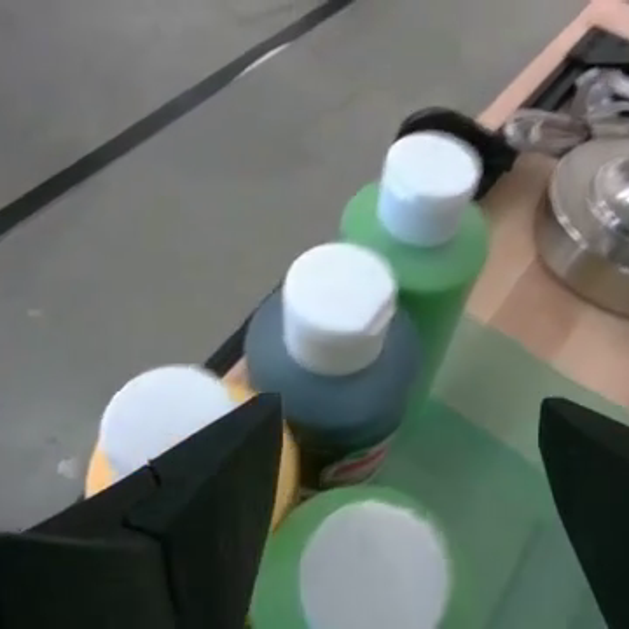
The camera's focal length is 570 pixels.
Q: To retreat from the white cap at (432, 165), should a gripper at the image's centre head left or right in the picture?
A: left
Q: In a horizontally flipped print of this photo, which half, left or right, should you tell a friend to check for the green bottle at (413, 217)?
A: left
